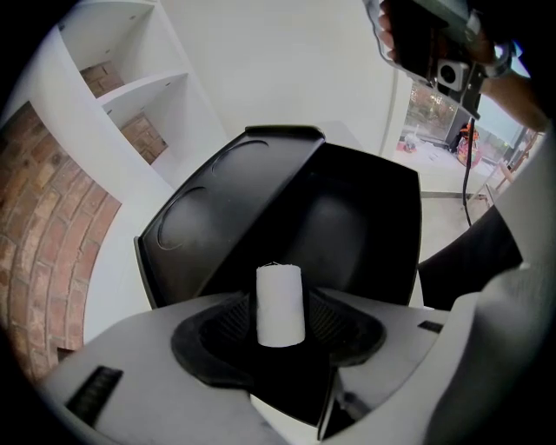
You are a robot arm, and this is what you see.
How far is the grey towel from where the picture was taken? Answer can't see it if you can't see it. can't see it
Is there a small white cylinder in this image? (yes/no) yes
